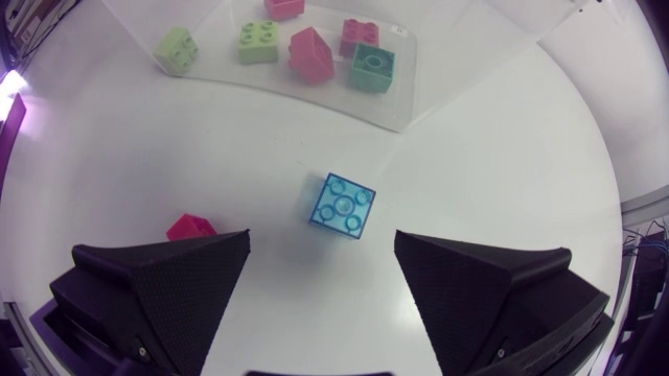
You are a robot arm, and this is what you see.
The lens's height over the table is 6.1 inches.
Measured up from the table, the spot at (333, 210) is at 0.7 inches.
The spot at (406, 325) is 0.0 inches above the table.
